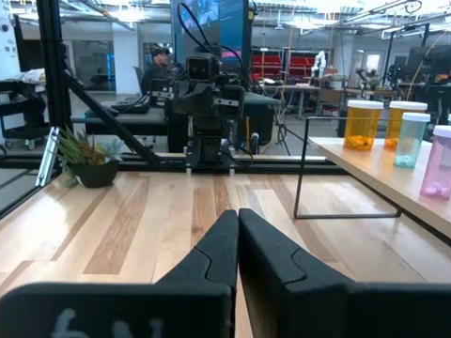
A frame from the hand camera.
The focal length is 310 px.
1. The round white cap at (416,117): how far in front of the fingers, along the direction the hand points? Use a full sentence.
Ignoring sideways offset, the round white cap at (416,117) is ahead of the fingertips along the approach axis by 28.9 centimeters.
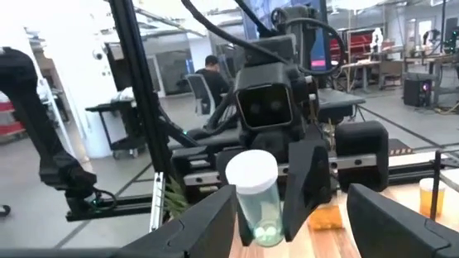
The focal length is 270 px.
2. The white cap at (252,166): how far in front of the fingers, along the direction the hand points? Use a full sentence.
Ignoring sideways offset, the white cap at (252,166) is ahead of the fingertips along the approach axis by 3.3 centimeters.
